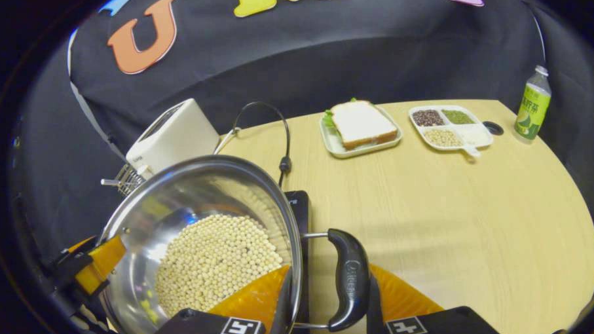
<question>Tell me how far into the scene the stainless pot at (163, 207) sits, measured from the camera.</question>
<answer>approx. 9.6 inches</answer>
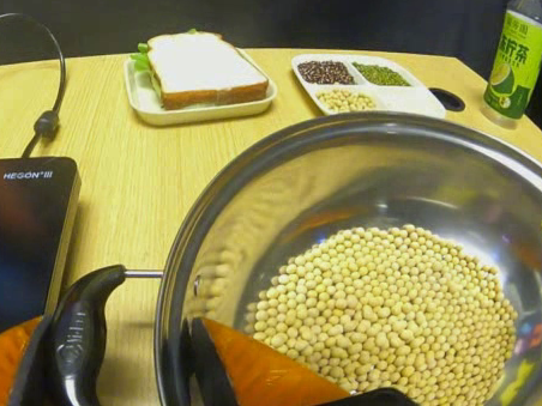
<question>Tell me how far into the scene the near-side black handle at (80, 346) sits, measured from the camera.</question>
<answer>approx. 4.5 inches</answer>
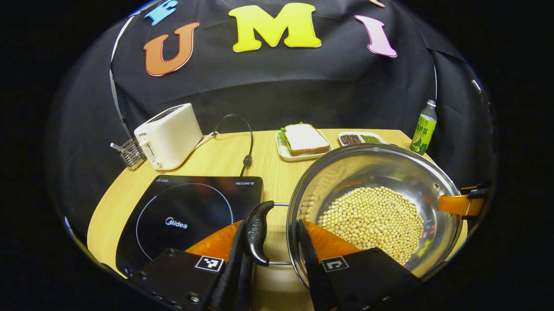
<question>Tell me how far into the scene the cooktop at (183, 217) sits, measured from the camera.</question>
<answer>approx. 7.4 inches</answer>
